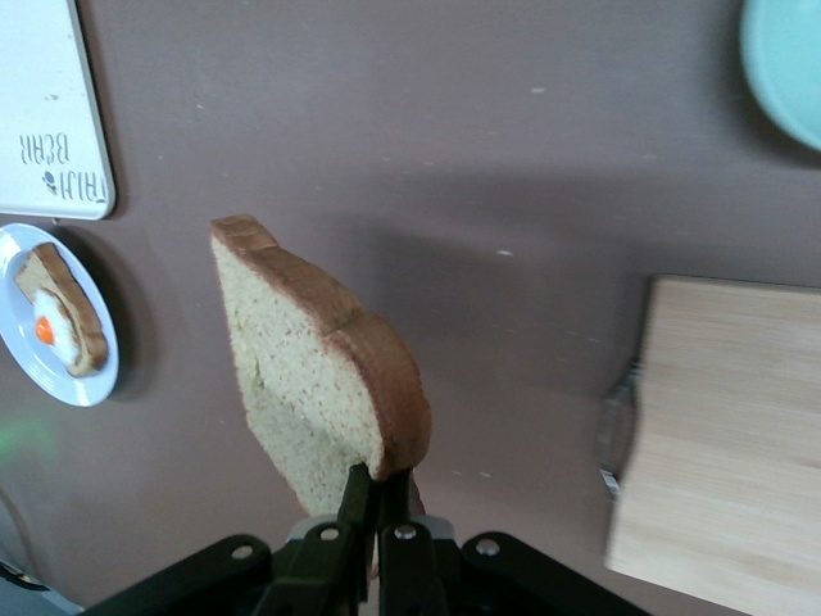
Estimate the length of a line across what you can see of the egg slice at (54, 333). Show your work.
Actual size ≈ 8.8 cm
Opposite edges: (37, 290), (68, 365)
Apparent size = √((68 − 37)² + (365 − 290)²) = 81 px
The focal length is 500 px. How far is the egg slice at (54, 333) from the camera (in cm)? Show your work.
Depth = focal length × actual size ÷ apparent size = 500 × 8.8 ÷ 81 = 54.3 cm
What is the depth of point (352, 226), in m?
0.40
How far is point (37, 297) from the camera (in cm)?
54.3
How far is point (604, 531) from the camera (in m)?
0.39
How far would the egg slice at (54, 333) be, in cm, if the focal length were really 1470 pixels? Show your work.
Depth = focal length × actual size ÷ apparent size = 1470 × 8.8 ÷ 81 = 159.7 cm
